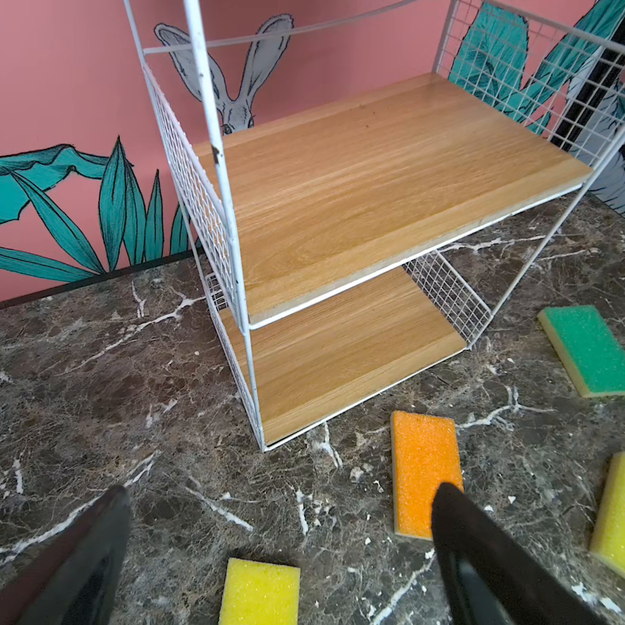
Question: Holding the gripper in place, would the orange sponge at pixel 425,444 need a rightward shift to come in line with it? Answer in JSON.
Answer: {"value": false}

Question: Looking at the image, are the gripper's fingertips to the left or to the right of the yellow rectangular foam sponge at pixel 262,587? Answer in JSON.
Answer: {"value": "right"}

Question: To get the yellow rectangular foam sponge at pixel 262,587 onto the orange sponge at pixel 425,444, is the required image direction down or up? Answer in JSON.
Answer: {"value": "up"}

